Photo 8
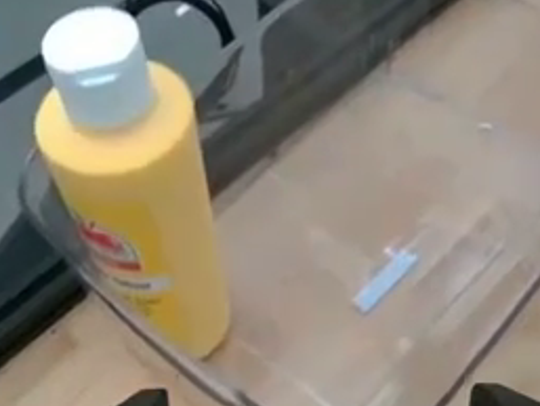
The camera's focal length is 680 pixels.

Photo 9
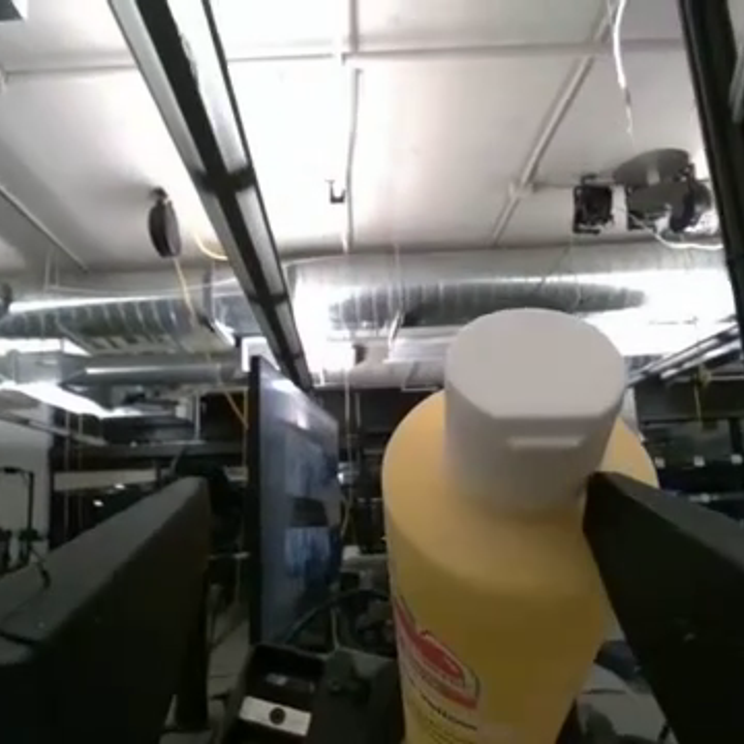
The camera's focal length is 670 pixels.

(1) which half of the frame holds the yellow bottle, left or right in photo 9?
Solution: right
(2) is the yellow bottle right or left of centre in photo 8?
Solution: left
